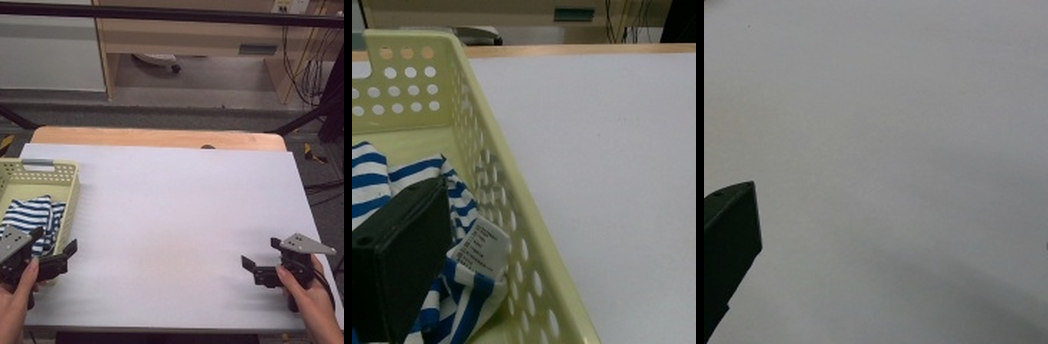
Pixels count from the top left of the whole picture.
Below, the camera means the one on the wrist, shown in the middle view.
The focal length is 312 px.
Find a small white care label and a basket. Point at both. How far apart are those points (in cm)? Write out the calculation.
Small white care label: pixel (480, 248), depth ≈ 14.8 cm
Basket: pixel (481, 144), depth ≈ 17.7 cm
Offset in the image plane ≈ 5.3 cm
Depth offset = 17.7 - 14.8 = 2.9 cm
Total distance = √(offset in the image plane² + depth offset²) = √(5.3² + 2.9²) = 6.0 cm
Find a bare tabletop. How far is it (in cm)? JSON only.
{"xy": [645, 129], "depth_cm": 33.4}
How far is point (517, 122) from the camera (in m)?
0.313
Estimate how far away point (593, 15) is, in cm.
154.2
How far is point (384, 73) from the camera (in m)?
0.245
